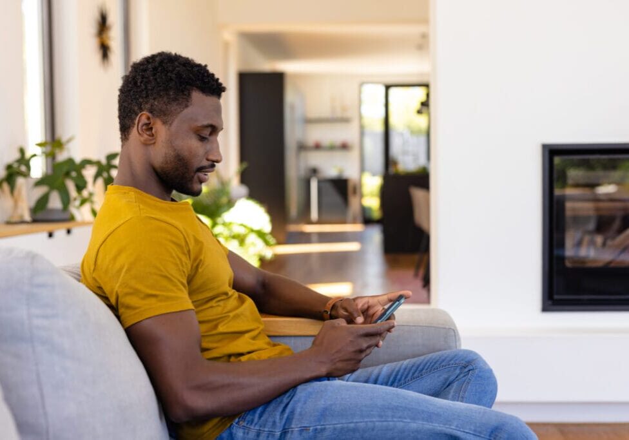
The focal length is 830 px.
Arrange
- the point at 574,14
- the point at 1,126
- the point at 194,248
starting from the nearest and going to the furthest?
the point at 194,248 → the point at 574,14 → the point at 1,126

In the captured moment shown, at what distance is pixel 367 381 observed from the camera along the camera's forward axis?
185 cm

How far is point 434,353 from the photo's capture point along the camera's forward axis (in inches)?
74.3

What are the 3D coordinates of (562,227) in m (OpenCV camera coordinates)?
(0.96, 0.03, 3.21)

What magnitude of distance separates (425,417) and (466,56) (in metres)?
2.04

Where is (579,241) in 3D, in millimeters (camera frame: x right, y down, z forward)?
(1030, 83, 3234)

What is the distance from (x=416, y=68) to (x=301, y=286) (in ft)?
42.1

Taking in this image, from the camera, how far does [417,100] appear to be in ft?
45.9

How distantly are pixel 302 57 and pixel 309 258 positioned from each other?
18.1ft

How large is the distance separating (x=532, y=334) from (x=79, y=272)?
1.88m

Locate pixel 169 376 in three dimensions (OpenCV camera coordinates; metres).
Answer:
(-0.23, 0.25, 1.34)

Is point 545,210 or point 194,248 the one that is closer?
point 194,248

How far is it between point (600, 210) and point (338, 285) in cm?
333

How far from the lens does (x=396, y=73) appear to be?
1479 centimetres

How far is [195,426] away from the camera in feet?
4.79

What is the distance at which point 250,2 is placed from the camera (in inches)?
348

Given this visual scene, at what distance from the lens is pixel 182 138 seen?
1.50 meters

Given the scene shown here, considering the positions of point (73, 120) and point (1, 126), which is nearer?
point (1, 126)

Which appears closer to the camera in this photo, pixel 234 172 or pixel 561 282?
pixel 561 282

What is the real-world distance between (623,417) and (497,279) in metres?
0.68

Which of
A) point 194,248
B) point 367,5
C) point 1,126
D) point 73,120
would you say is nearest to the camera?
point 194,248

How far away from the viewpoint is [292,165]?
11.6m

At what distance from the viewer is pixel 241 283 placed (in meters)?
1.99
